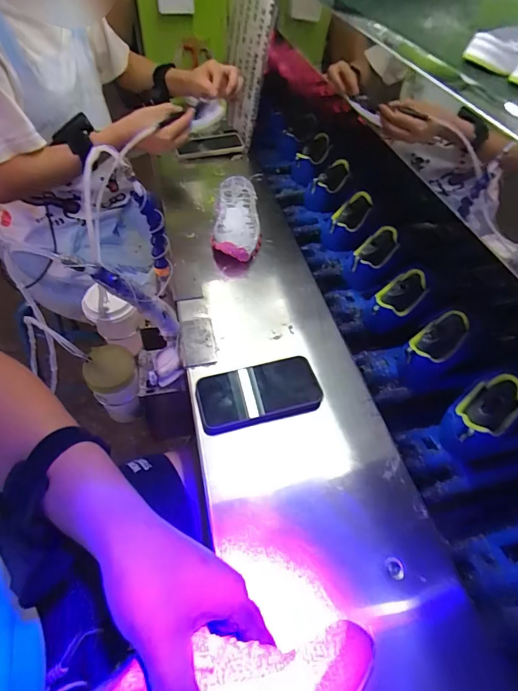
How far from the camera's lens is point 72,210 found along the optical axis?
855 mm

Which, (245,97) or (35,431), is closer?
(35,431)

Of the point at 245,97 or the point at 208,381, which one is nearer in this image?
the point at 208,381

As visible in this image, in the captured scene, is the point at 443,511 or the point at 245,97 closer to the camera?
the point at 443,511

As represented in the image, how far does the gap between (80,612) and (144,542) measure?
0.918 ft

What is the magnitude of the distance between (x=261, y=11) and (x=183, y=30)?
463 millimetres

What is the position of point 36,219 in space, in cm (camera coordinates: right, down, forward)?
(-46.9, -26.7, 82.0)

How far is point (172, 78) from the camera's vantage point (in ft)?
2.842

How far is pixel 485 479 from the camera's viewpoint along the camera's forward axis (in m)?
0.542

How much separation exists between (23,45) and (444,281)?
82.1 centimetres

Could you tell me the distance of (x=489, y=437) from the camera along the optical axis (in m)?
0.564

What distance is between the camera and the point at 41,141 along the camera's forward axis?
0.656 m

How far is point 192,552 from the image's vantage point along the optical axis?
270mm

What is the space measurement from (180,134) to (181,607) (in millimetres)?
728

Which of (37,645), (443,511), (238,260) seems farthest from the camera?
(238,260)

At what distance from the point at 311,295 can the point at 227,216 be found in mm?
276

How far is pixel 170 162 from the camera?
1050 mm

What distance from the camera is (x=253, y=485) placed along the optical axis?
0.647 m

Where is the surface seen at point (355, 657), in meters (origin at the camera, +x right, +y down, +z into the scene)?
(0.060, 0.192, 0.261)

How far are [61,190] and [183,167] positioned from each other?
0.355 m

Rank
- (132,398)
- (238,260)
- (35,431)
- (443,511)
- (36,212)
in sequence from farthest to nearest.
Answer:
1. (36,212)
2. (238,260)
3. (132,398)
4. (443,511)
5. (35,431)

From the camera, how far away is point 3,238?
0.870 meters

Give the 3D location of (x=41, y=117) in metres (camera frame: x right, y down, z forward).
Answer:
(-0.399, -0.419, 0.704)
